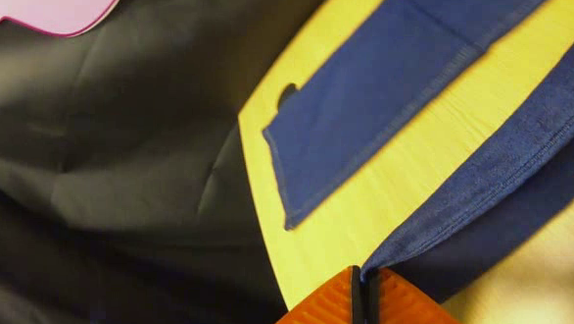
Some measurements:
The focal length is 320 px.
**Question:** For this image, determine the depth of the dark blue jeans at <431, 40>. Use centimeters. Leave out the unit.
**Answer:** 28.6

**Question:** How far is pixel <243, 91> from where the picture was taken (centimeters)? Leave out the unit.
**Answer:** 66.5

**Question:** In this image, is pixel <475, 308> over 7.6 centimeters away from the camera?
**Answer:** Yes

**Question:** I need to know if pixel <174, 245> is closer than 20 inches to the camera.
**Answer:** No

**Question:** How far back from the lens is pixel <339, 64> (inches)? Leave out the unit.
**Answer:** 16.6

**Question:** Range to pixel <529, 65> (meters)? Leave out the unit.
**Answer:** 0.188

